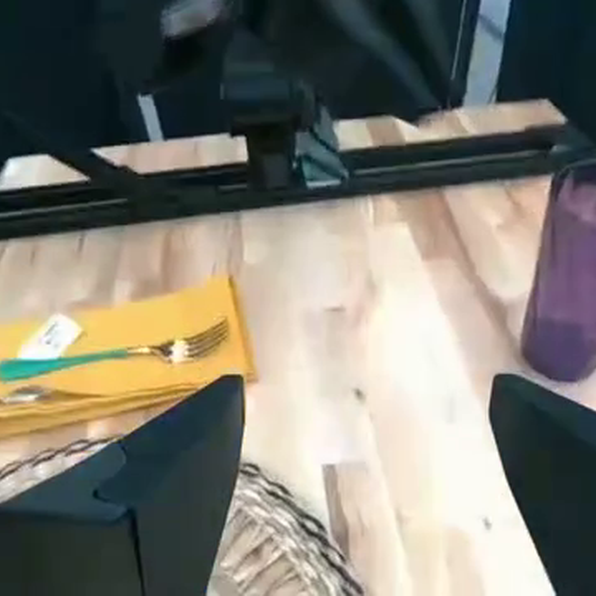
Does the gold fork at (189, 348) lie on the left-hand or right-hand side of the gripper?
For the gold fork at (189, 348), it's left.
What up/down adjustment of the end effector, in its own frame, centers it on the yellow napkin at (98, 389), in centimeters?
Move 16.3 cm down.
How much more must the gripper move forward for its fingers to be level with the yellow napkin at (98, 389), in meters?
Still 0.284 m.
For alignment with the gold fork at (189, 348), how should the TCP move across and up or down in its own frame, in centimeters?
Go 11.9 cm left and 14.4 cm down.
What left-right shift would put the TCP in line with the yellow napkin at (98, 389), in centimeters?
It comes to 18.6 cm left.
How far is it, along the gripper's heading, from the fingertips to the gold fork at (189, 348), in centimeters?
Roughly 32.1 cm ahead of the tips.
